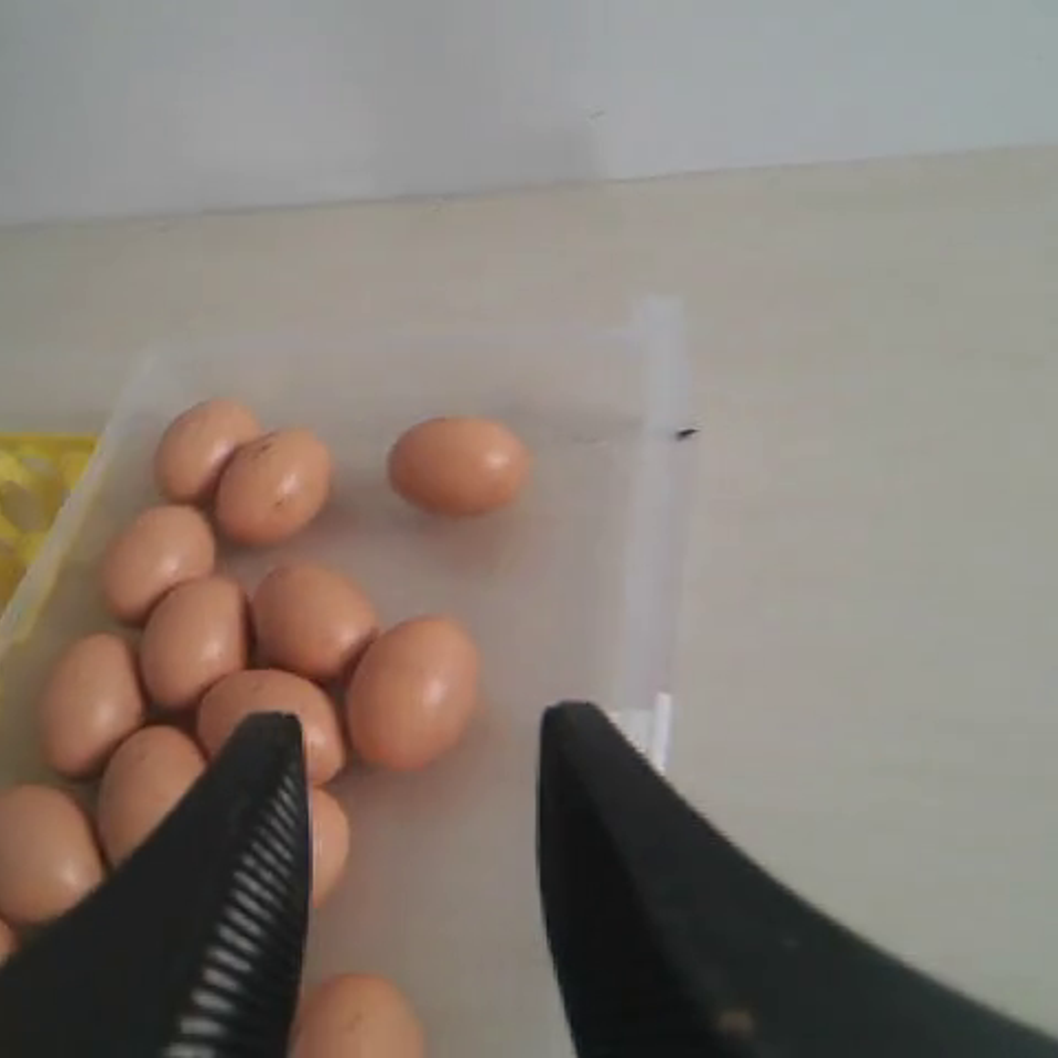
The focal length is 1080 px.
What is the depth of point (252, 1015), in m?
0.087
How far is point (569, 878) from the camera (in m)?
0.102
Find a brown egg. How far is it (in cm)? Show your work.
Position in the image: (457, 468)
Opposite edges: (389, 466), (527, 466)
Span in the image = 527 - 389 = 138 px
Real span ≈ 5.7 cm
Depth = focal length * real span / span in the image = 1080 * 5.7 / 138 = 44.6 cm
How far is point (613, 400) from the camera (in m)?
0.456
